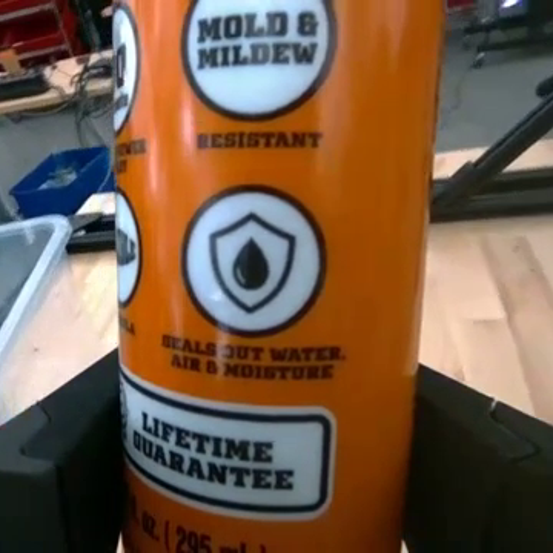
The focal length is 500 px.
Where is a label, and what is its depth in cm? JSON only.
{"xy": [231, 458], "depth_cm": 6.5}
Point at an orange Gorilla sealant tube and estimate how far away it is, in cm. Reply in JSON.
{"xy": [275, 89], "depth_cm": 5.7}
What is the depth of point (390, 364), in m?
0.067
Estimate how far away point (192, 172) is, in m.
0.061
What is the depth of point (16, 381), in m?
0.361
